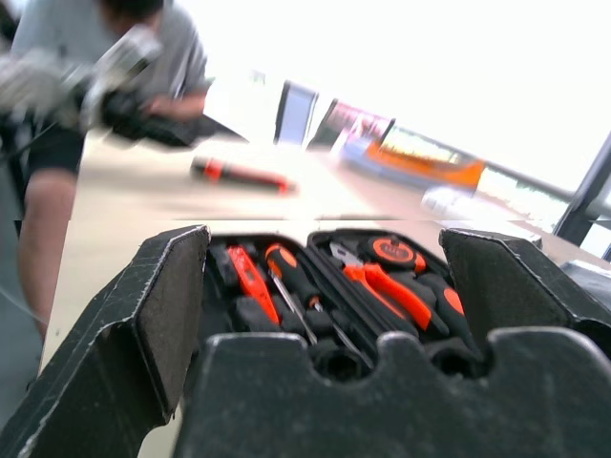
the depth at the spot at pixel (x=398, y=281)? 35 centimeters
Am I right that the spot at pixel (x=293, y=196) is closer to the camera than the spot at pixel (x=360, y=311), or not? nope
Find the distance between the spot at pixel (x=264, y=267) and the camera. 35 centimeters
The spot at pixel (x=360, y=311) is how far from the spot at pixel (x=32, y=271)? 87 centimeters
